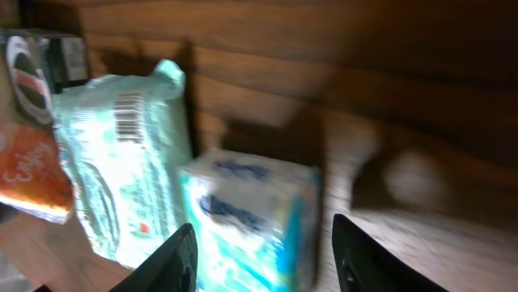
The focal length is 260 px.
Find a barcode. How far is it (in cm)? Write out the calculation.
Position in the image: (128, 105)
Edges: (128, 93), (128, 141)
Apparent size = 141 - 93 = 48 px
True size: about 2.1 cm
Distance = focal length * true size / apparent size = 260 * 2.1 / 48 = 11.4 cm
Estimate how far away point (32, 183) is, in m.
0.158
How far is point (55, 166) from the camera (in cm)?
17.0
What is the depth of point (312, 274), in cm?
11.8
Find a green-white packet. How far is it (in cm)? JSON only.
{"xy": [121, 134], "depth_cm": 11.6}
